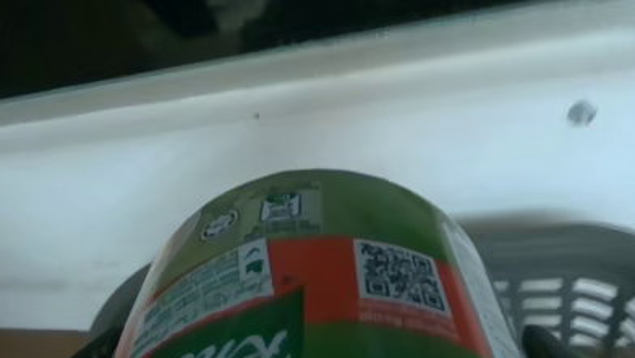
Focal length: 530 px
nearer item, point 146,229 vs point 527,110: point 527,110
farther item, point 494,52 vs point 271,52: point 271,52
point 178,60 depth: 0.467 m
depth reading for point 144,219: 0.561 m
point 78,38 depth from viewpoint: 0.508 m
